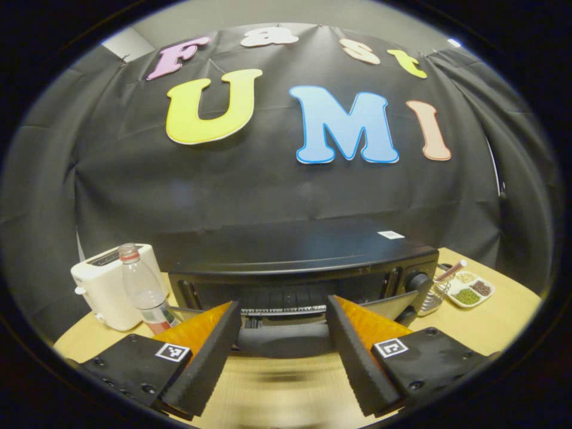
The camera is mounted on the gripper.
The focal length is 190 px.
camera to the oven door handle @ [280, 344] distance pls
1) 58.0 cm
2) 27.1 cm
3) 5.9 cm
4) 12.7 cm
4)
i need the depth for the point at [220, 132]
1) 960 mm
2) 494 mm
2)
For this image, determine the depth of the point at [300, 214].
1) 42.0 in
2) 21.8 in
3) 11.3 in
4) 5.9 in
2)
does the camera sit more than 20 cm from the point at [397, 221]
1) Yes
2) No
1)
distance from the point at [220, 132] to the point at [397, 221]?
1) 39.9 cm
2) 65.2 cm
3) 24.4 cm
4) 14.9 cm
2)
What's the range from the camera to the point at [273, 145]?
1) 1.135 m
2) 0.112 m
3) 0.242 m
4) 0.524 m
4)
